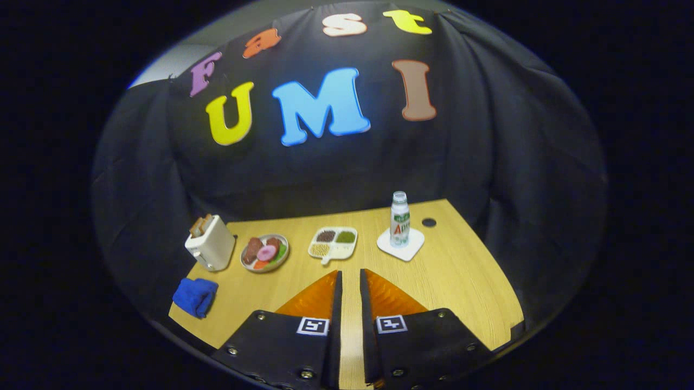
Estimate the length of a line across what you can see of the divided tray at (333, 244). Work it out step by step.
Actual size ≈ 15.2 cm
Edges: (309, 245), (355, 245)
Size in pixels = 355 - 309 = 46 px
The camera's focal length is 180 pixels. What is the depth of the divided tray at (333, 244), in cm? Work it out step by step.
Depth = focal length * actual size / size in pixels = 180 * 15.2 / 46 = 59.5 cm
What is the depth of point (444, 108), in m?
0.526
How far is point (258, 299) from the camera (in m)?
0.353
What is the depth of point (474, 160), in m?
0.615
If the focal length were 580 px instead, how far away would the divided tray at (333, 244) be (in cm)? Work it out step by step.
Depth = focal length * actual size / size in pixels = 580 * 15.2 / 46 = 191.7 cm
